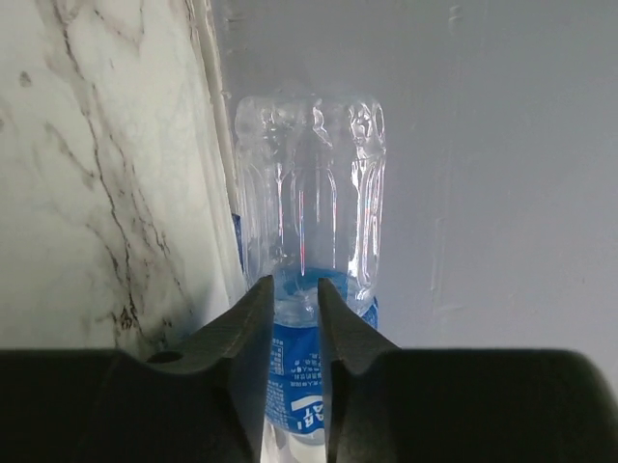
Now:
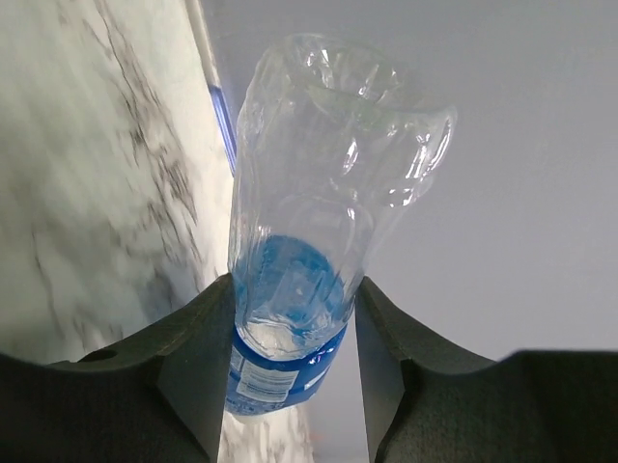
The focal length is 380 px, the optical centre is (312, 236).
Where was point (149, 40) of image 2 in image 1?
[163, 157]
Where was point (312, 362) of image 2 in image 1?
moved
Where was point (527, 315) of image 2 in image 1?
out of view
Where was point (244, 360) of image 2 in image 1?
moved
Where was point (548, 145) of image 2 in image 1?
out of view
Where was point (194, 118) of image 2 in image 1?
[214, 261]
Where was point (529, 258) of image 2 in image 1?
out of view
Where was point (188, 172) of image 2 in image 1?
hidden
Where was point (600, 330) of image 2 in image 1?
out of view
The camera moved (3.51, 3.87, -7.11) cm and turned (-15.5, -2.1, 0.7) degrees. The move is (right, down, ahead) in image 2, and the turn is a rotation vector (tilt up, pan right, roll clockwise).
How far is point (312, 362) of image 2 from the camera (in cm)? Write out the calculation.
In image 1: it moved, so can't triangulate
Depth ≈ 15.7 cm
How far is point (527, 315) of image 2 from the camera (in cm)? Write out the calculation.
In image 1: out of view, so can't triangulate
Depth ≈ 40.6 cm
